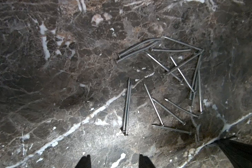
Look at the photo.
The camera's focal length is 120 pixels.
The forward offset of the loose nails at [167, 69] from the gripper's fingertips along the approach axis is 5 inches.
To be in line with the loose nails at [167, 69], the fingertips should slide 3 inches right.
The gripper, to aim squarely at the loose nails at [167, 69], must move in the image up.
